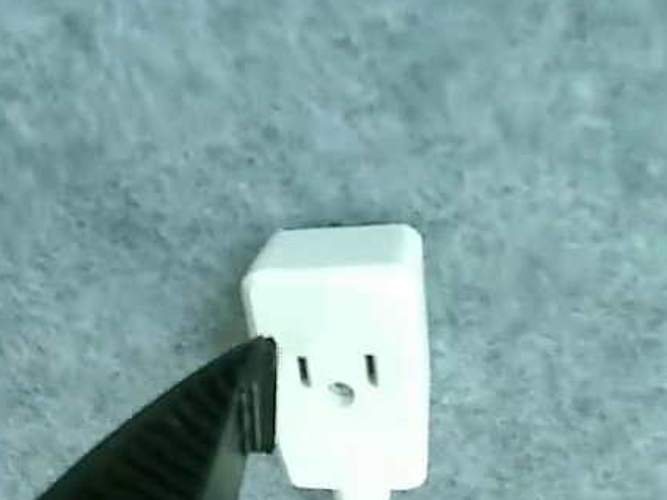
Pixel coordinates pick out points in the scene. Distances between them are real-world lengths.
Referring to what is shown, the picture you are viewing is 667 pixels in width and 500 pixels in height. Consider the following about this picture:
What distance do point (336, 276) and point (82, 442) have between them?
8.7cm

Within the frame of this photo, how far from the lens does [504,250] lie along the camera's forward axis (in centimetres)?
13.1

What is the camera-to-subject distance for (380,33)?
0.118 metres

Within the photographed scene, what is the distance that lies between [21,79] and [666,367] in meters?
0.133

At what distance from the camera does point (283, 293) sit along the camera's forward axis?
0.372 feet

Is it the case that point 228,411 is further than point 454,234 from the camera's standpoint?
No

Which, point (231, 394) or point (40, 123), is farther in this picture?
point (40, 123)

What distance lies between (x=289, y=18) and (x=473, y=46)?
31mm

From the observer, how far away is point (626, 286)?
13.2 centimetres

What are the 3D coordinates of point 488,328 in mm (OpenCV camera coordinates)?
(30, 15, 138)

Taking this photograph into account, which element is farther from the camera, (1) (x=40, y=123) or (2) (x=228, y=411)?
(1) (x=40, y=123)

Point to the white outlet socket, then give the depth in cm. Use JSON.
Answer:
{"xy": [347, 356], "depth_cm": 11.6}

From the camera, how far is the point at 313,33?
11.9 centimetres

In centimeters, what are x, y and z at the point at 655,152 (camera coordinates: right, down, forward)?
(5.5, -1.7, 12.1)

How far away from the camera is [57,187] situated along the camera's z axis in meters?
0.137

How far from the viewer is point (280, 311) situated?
0.115 m

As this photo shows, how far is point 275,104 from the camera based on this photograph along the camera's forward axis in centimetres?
12.5

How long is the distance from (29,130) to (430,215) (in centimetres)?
7.7
